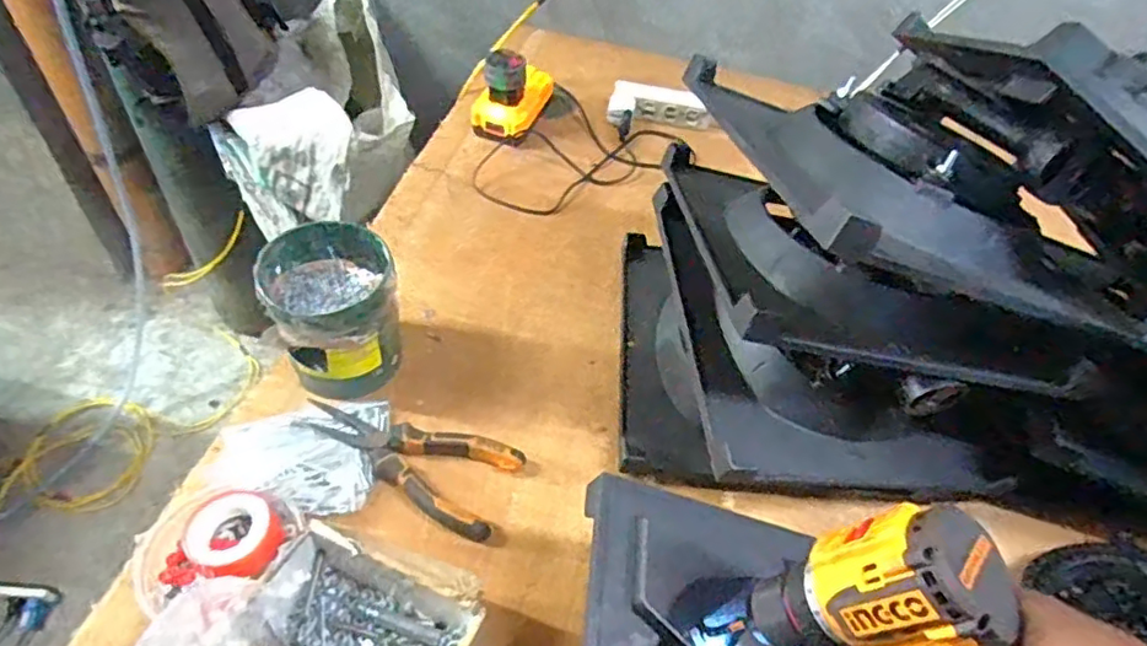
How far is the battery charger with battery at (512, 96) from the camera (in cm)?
92.4
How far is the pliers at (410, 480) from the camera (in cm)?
61.0
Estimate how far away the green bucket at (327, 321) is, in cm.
63.7
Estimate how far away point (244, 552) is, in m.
0.52
